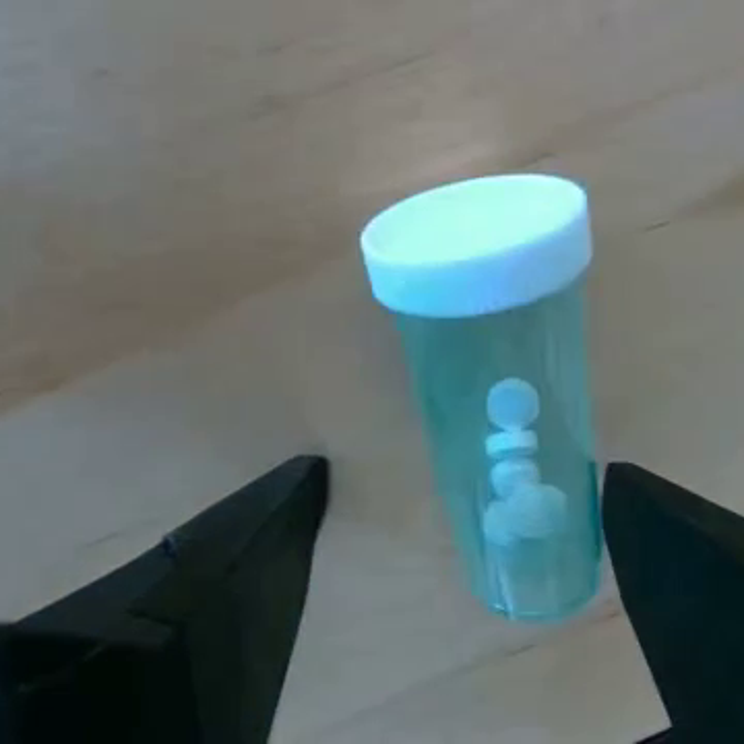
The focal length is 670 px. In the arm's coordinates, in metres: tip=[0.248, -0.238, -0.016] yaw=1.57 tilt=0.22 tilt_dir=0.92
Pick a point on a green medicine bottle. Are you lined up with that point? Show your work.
Green medicine bottle: pixel (507, 443)
Going straight down, the gripper lands at: (471, 494)
Gap right in the image ≈ 0.000 m
Gap up in the image ≈ 0.019 m
Image right, in the arm's axes = (cos(yaw), sin(yaw)) = (cos(1.57), sin(1.57)) = (0.001, 1.000)
Image up, in the arm's axes = (-sin(yaw), cos(yaw)) = (-1.000, 0.001)
Move = gap right × image right + gap up × image up = 0.000 × (0.001, 1.000) + 0.019 × (-1.000, 0.001) = (-0.019, 0.000) m
Goal = tip + move = (0.248, -0.238) + (-0.019, 0.000) = (0.229, -0.238) m
Distance to move = √((-0.019)² + 0.000²) = 0.019 m
Lined up (within 0.02 m)? 0.019 < 0.02, so yes
